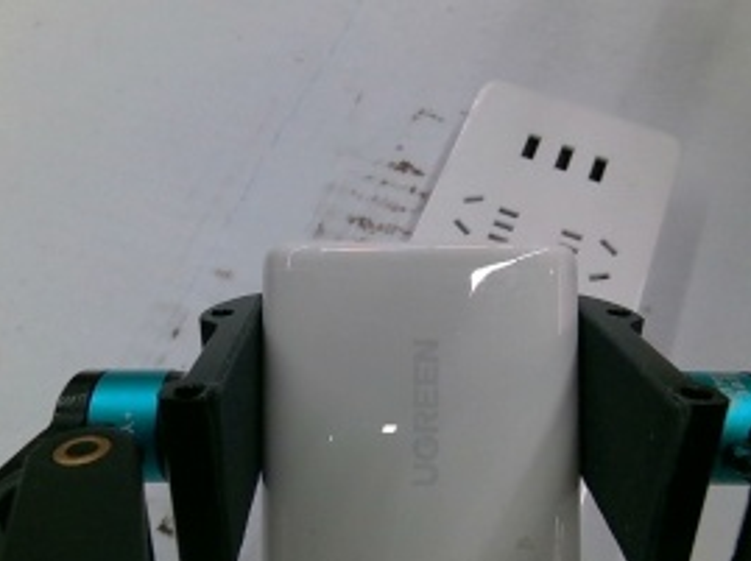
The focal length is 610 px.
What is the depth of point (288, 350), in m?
0.09
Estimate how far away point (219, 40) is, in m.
0.31
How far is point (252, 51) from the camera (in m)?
0.31
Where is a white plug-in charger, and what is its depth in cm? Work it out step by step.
Position in the image: (422, 333)
Opposite edges: (266, 417), (573, 417)
Apparent size = 573 − 266 = 307 px
Real size ≈ 4.6 cm
Depth = focal length × real size ÷ apparent size = 610 × 4.6 ÷ 307 = 9.1 cm
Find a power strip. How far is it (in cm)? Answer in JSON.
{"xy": [554, 177], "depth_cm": 24.0}
